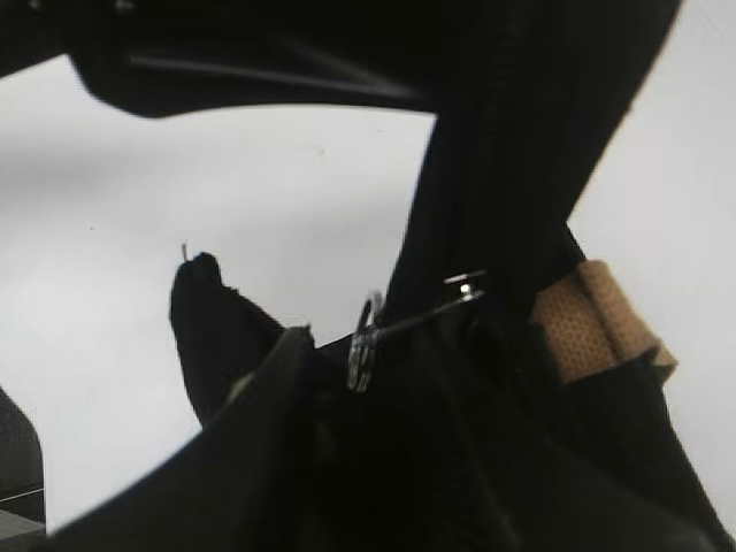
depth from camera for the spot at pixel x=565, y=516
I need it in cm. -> 5.9 centimetres.
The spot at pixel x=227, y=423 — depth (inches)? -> 3.2 inches.
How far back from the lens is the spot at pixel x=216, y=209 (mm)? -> 347 millimetres.
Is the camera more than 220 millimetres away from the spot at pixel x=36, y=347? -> Yep.
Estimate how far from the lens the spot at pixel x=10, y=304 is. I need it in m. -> 0.323 metres.
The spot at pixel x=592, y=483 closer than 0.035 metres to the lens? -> Nope.
